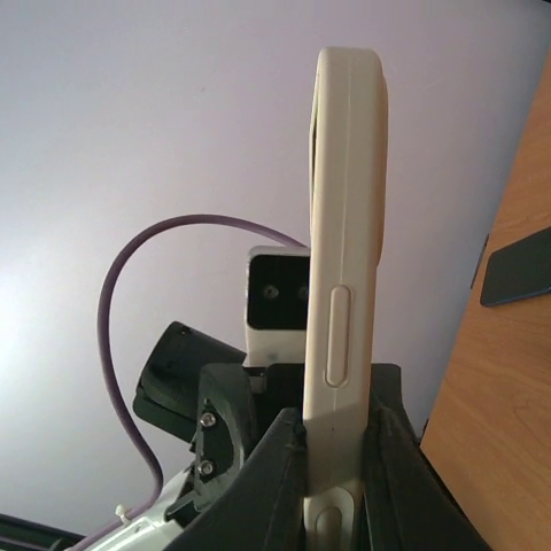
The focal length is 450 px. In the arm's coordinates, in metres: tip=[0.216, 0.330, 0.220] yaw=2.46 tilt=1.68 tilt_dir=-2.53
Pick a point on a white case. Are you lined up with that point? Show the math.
White case: pixel (349, 102)
Where the gripper would land if lowered straight down: right of the picture
Offset right in the picture ~ 0.060 m (measured parallel to the ground, though from here the point appears left of the landing spot)
Offset up in the picture ~ -0.006 m
Picture right, in the arm's axes = (cos(yaw), sin(yaw)) = (cos(2.46), sin(2.46)) = (-0.777, 0.630)
Picture up, in the arm's axes = (-sin(yaw), cos(yaw)) = (-0.630, -0.777)
Move = offset right * picture right + offset up * picture up = 0.060 * (-0.777, 0.630) + (-0.006) * (-0.630, -0.777) = (-0.043, 0.042) m
Target = tip + move = (0.216, 0.330) + (-0.043, 0.042) = (0.173, 0.372) m
Distance to move = sqrt((-0.043)**2 + 0.042**2) = 0.060 m
Lined up (within 0.02 m)? 0.060 >= 0.02, so no
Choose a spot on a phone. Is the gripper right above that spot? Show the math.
Phone: pixel (528, 269)
Where the gripper would land if lowered straight down: right of the picture
Offset right in the picture ~ 0.037 m (measured parallel to the ground, though from here the point appears left of the landing spot)
Offset up in the picture ~ 0.366 m
Picture right, in the arm's axes = (cos(yaw), sin(yaw)) = (cos(2.46), sin(2.46)) = (-0.777, 0.630)
Picture up, in the arm's axes = (-sin(yaw), cos(yaw)) = (-0.630, -0.777)
Move = offset right * picture right + offset up * picture up = 0.037 * (-0.777, 0.630) + 0.366 * (-0.630, -0.777) = (-0.259, -0.261) m
Target = tip + move = (0.216, 0.330) + (-0.259, -0.261) = (-0.043, 0.069) m
Distance to move = sqrt((-0.259)**2 + (-0.261)**2) = 0.368 m
Lined up (within 0.02 m)? 0.368 >= 0.02, so no
